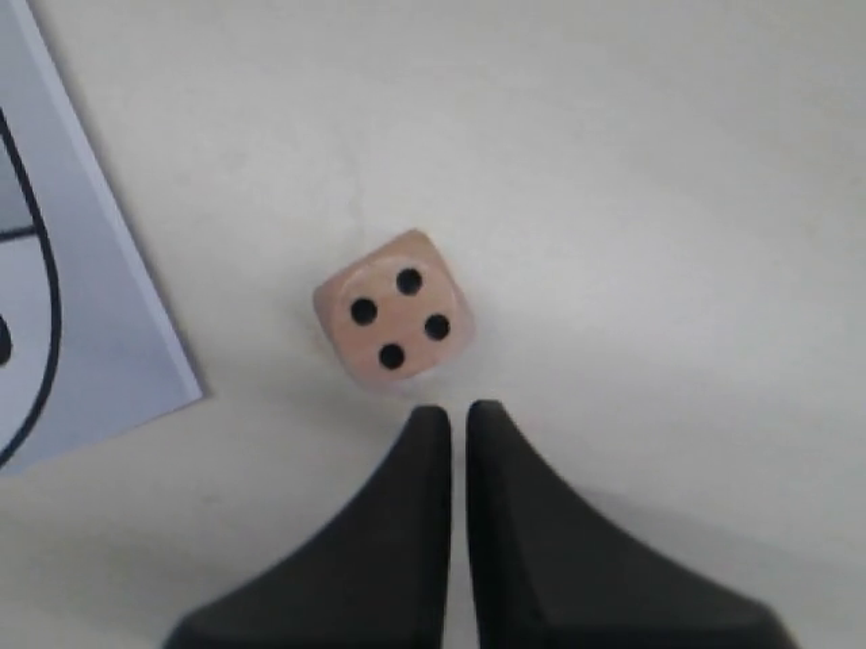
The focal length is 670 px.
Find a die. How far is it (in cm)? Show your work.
Position in the image: (394, 323)
Opposite edges: (333, 348), (454, 281)
Size in the image = √((454 - 333)² + (348 - 281)²) = 138 px
True size ≈ 2.9 cm
Distance = focal length · true size / size in the image = 670 · 2.9 / 138 = 14.1 cm
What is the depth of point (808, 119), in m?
0.170
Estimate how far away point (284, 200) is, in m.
0.165
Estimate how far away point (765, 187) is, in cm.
17.1
